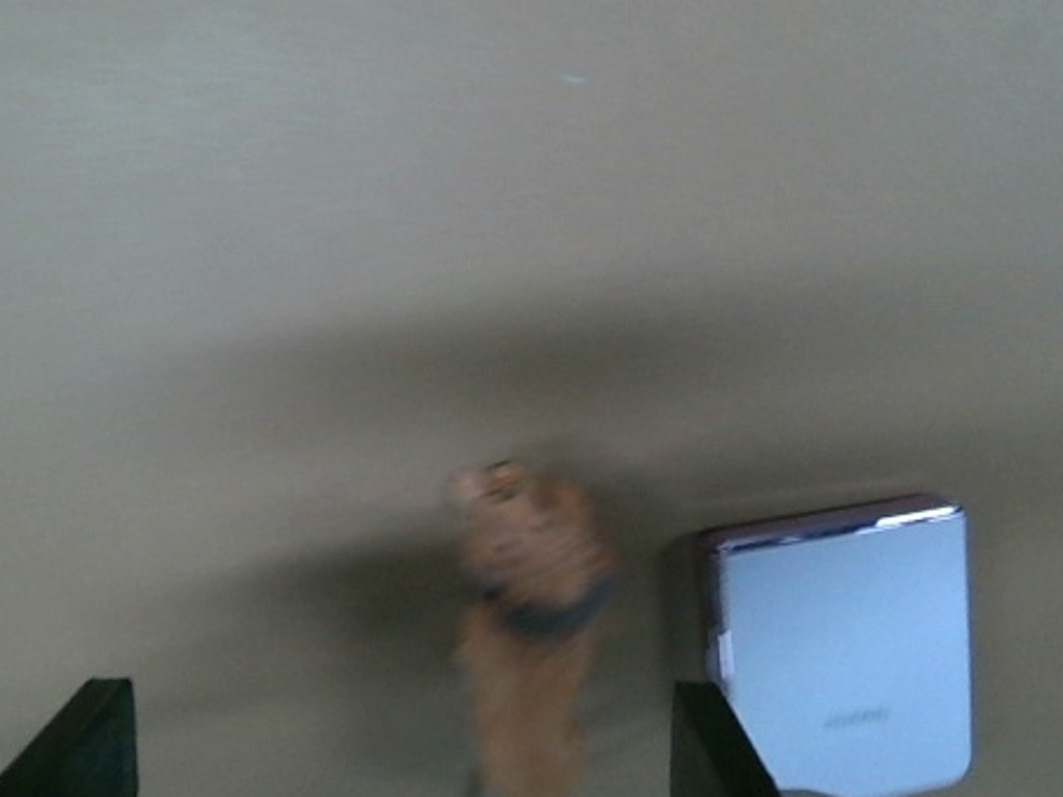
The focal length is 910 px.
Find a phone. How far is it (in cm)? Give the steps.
Position in the image: (824, 619)
Endpoints: (672, 664), (968, 643)
Apparent size = sqrt((968 - 672)^2 + (664 - 643)^2) = 297 px
True size: about 8.5 cm
Depth = focal length * true size / apparent size = 910 * 8.5 / 297 = 26.0 cm
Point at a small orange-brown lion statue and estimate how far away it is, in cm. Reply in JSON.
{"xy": [542, 572], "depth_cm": 20.6}
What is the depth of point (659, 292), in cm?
25.2
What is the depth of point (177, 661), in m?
0.255
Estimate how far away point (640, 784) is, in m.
0.274
